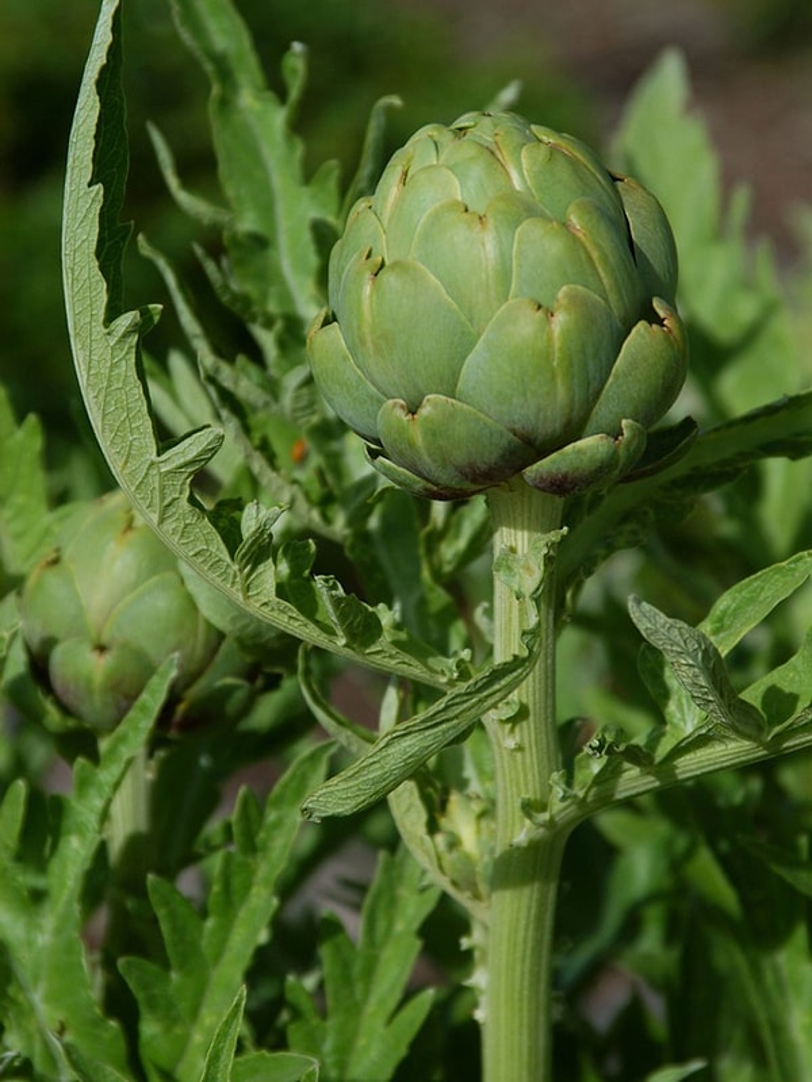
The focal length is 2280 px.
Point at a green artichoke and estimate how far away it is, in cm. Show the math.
Location: (501, 314)
Edges: (493, 484), (512, 114)
Span in the image = √((512 − 493)² + (484 − 114)²) = 370 px
True span ≈ 9.5 cm
Distance = focal length × true span / span in the image = 2280 × 9.5 / 370 = 58.5 cm
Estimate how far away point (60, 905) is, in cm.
70.7
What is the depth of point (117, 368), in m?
0.600
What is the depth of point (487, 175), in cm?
58.4
